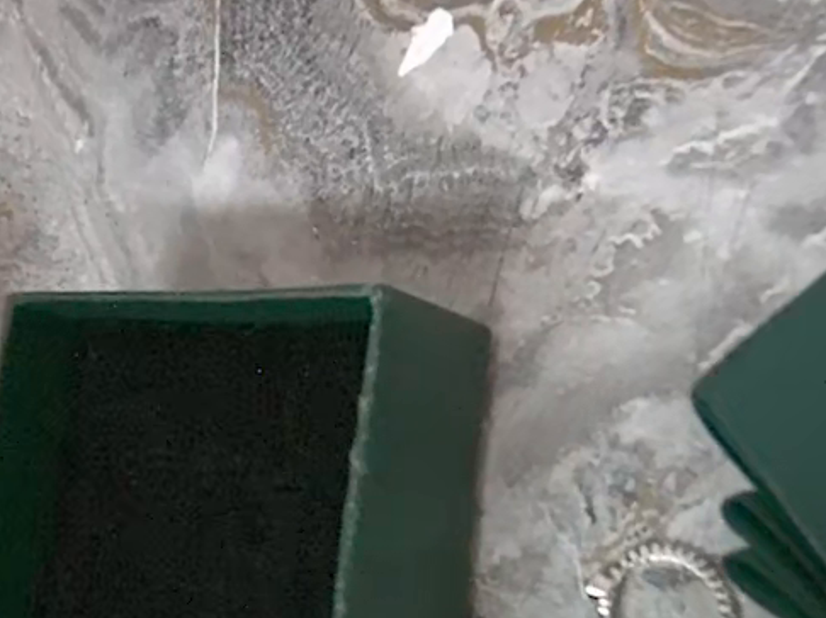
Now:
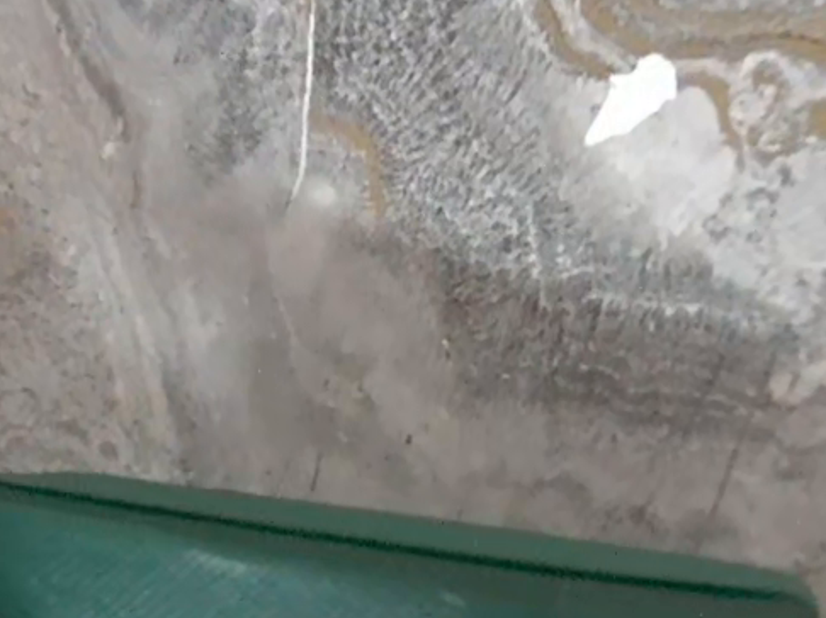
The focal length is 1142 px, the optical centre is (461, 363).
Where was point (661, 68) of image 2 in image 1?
[443, 17]
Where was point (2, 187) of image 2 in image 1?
[2, 188]
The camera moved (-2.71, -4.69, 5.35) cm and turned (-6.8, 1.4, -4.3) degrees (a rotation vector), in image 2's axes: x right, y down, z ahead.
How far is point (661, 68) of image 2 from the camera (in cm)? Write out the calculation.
Same point in image 1: (443, 17)
Lens distortion: small, but non-square pixels can throw off triangulation
Estimated depth ≈ 13.8 cm
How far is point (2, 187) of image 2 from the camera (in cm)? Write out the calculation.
Same point in image 1: (2, 188)
Lens distortion: small, but non-square pixels can throw off triangulation
Estimated depth ≈ 19.5 cm
